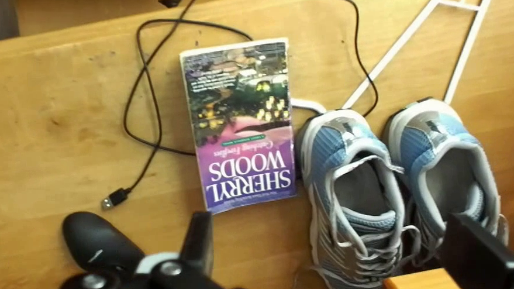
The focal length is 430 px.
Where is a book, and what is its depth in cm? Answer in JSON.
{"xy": [235, 74], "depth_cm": 42.1}
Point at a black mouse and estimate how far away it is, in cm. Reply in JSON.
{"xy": [103, 251], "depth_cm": 49.7}
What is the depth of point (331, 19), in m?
0.45
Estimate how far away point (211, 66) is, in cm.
41.2
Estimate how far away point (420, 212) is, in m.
0.46
